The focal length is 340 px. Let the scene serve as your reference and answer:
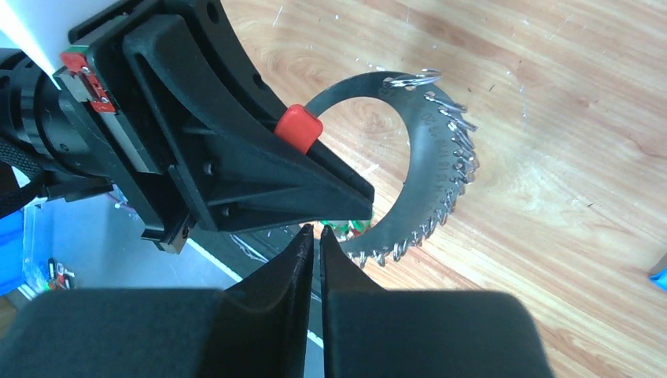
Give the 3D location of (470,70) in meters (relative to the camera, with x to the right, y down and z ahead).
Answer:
(0.128, -0.106, 0.306)

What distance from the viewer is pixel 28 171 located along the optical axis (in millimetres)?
151

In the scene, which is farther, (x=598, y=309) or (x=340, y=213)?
(x=598, y=309)

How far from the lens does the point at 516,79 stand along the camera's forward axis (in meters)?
0.293

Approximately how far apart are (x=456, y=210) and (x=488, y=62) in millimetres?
141

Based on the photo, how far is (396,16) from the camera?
12.64 inches

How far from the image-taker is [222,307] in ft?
0.133

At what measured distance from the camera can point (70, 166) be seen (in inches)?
5.82

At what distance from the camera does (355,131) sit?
365 millimetres

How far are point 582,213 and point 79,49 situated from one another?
360 mm

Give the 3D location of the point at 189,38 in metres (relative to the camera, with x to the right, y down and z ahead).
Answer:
(-0.048, -0.050, 0.114)

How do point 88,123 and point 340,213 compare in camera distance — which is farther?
point 340,213

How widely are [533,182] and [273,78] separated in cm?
29.2

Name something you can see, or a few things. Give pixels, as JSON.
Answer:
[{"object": "ring", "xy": [429, 168]}]

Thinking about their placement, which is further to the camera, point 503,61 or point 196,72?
point 503,61

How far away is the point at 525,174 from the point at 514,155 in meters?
0.020

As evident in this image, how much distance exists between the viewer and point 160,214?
5.83 inches

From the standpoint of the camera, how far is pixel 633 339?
0.991 feet
